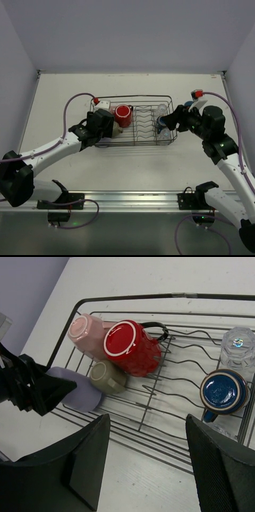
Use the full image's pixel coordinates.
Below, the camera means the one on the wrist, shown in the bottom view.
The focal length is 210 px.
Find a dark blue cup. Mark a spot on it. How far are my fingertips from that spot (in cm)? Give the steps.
Where the fingertips would meet: at (146, 413), depth ≈ 14.9 cm
Dark blue cup: at (224, 391), depth ≈ 26.6 cm
Forward = object depth − fingertip depth = 26.6 − 14.9 = 11.7 cm
Right of the fingertips ≈ 9.7 cm
Down from the fingertips ≈ -1.3 cm
Distance = √(forward² + right² + down²) = √(11.7² + 9.7² + (-1.3)²) = 15.3 cm
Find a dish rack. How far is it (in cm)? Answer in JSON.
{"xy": [187, 296], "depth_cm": 46.5}
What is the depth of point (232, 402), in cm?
25.9
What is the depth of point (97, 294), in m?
0.621
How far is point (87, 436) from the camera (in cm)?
9.7
